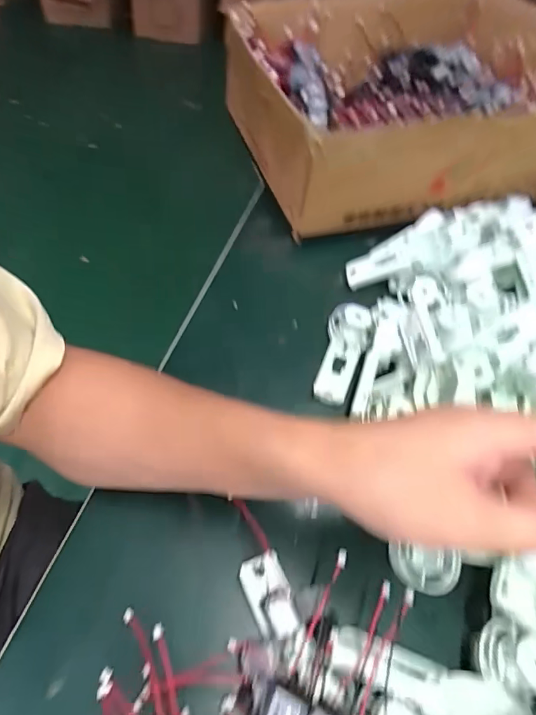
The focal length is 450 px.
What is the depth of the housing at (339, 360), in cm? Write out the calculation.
Endpoints: (355, 303), (329, 405)
True span ≈ 8.9 cm
Apparent span = √((355 − 329)² + (405 − 303)²) = 105 px
Depth = focal length × true span / apparent span = 450 × 8.9 / 105 = 38.1 cm
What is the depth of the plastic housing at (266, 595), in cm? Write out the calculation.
Endpoints: (253, 556), (286, 638)
True span ≈ 5.4 cm
Apparent span = √((286 − 253)² + (638 − 556)²) = 88 px
Depth = focal length × true span / apparent span = 450 × 5.4 / 88 = 27.6 cm
